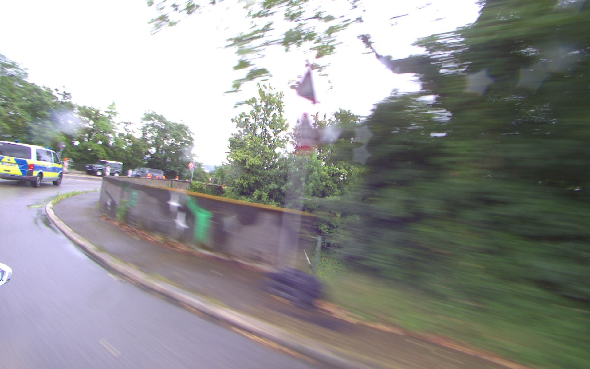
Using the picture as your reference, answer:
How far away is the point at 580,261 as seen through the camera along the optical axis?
406cm

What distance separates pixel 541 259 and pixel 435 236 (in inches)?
59.6

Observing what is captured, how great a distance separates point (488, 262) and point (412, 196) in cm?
139

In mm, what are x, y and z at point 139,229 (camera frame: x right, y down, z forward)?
(-3621, 810, 7000)

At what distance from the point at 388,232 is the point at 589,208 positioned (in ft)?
8.40

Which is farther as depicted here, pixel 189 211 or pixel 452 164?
pixel 189 211

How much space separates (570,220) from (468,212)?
3.76ft

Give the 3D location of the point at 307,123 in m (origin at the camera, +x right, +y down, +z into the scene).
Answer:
(0.15, -0.92, 4.18)

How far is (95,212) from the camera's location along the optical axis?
374 inches

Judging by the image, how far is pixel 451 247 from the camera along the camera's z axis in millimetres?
4445

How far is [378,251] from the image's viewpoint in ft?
16.0

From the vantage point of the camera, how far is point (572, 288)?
394 centimetres

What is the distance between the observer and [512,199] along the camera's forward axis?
4.13m

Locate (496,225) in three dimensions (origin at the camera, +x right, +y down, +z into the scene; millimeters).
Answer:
(2905, 460, 4411)

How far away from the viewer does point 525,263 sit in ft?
13.0

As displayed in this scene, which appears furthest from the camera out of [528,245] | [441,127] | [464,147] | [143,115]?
[143,115]

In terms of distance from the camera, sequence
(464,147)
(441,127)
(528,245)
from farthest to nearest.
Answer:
(441,127) → (464,147) → (528,245)

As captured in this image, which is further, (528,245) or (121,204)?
(121,204)

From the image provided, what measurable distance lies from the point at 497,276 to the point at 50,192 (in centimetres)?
1800

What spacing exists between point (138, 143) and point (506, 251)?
154 ft

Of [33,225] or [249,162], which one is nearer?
[33,225]

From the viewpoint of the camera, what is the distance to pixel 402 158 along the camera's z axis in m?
4.97

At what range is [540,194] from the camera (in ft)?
13.2
